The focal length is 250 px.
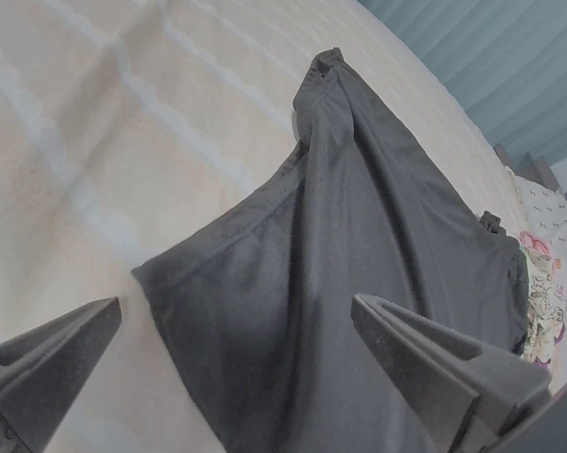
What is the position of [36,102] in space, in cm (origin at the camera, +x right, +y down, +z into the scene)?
(-13.9, -6.5, 8.8)

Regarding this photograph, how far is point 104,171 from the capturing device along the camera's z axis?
0.11 meters

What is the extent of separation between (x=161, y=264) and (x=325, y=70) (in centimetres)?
28.0

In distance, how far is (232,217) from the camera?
0.14 metres

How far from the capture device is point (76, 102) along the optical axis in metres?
0.10

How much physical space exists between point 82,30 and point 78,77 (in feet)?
0.21

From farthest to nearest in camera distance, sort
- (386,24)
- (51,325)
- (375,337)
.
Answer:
(386,24)
(375,337)
(51,325)

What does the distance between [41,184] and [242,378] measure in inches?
5.22

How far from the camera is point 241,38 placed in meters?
0.22

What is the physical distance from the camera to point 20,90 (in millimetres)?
82

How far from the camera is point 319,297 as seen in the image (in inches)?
6.05

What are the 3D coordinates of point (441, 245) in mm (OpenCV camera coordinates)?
(182, 28, 279)

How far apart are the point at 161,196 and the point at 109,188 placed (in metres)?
0.03

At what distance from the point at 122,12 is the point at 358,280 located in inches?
11.51

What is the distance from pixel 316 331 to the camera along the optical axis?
0.14 metres

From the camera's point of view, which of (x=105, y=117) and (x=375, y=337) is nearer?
(x=375, y=337)

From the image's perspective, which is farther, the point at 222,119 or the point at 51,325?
the point at 222,119

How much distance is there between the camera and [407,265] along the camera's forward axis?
0.723 ft

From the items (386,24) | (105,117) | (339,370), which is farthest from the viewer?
(386,24)

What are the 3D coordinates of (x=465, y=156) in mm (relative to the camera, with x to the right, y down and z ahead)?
(471, -154, 571)

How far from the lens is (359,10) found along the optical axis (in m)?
0.70

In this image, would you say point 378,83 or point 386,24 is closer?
point 378,83

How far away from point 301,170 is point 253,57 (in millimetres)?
135
